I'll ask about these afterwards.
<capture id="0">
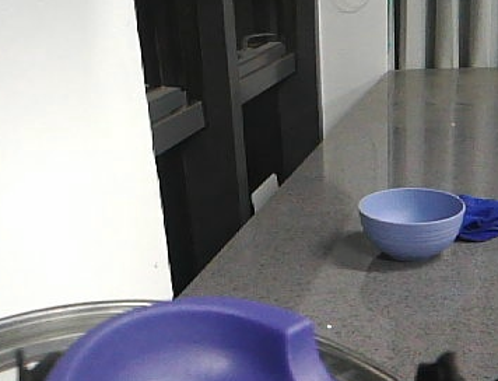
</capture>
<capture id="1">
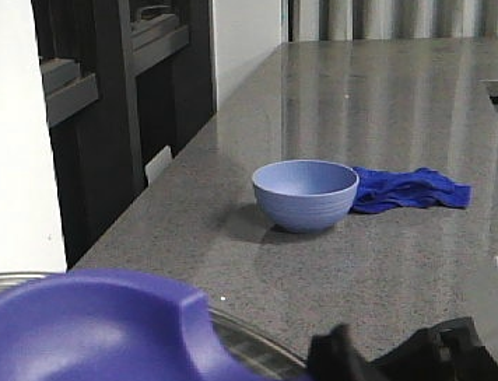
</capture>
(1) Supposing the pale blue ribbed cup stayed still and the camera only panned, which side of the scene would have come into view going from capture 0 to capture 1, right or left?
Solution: right
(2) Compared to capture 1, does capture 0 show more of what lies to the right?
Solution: no
